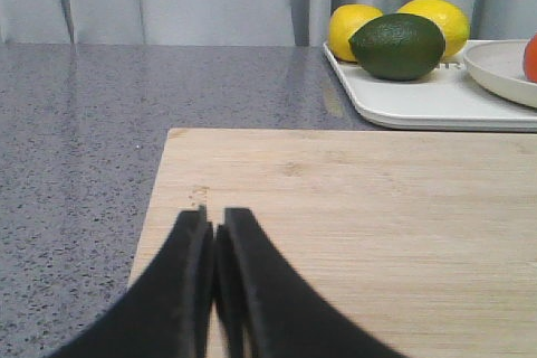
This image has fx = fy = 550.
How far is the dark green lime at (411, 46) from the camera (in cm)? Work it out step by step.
Physical size ≈ 8.5 cm
Endpoints: (351, 46), (444, 46)
Apparent size = 444 − 351 = 93 px
Depth = focal length × physical size ÷ apparent size = 550 × 8.5 ÷ 93 = 50.3 cm
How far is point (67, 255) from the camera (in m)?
0.274
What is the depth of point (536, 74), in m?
0.493
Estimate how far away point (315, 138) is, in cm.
37.3
